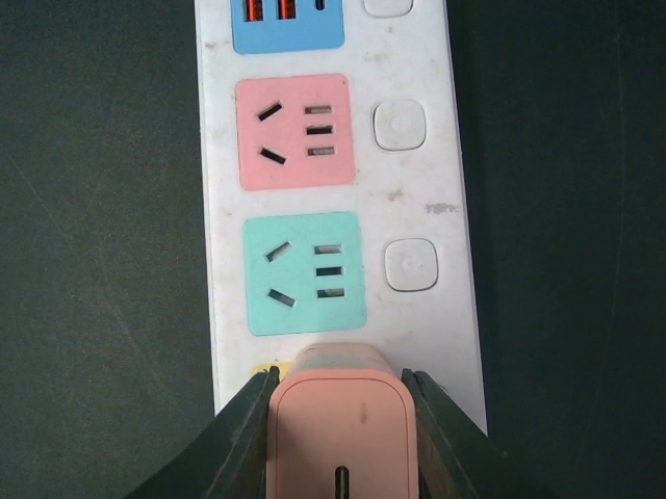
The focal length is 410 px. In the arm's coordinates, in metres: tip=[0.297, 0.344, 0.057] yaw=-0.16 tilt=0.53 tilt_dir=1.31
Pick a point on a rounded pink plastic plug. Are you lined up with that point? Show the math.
Rounded pink plastic plug: pixel (338, 447)
Where the gripper would land: (340, 392)
Gap right in the image ~ -0.002 m
Gap up in the image ~ -0.004 m
Image right, in the arm's axes = (cos(yaw), sin(yaw)) = (cos(-0.16), sin(-0.16)) = (0.987, -0.159)
Image up, in the arm's axes = (-sin(yaw), cos(yaw)) = (0.159, 0.987)
Move = gap right * image right + gap up * image up = -0.002 * (0.987, -0.159) + (-0.004) * (0.159, 0.987) = (-0.003, -0.004) m
Target = tip + move = (0.297, 0.344) + (-0.003, -0.004) = (0.294, 0.340) m
Length of the move = sqrt((-0.003)**2 + (-0.004)**2) = 0.005 m
Lined up (within 0.02 m)? 0.005 < 0.02, so yes
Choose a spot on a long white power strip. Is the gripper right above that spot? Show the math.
Long white power strip: pixel (333, 187)
Where the gripper would land: (340, 392)
Gap right in the image ~ -0.001 m
Gap up in the image ~ 0.054 m
Image right, in the arm's axes = (cos(yaw), sin(yaw)) = (cos(-0.16), sin(-0.16)) = (0.987, -0.159)
Image up, in the arm's axes = (-sin(yaw), cos(yaw)) = (0.159, 0.987)
Move = gap right * image right + gap up * image up = -0.001 * (0.987, -0.159) + 0.054 * (0.159, 0.987) = (0.008, 0.053) m
Target = tip + move = (0.297, 0.344) + (0.008, 0.053) = (0.305, 0.397) m
Length of the move = sqrt(0.008**2 + 0.053**2) = 0.054 m
Lined up (within 0.02 m)? 0.054 >= 0.02, so no
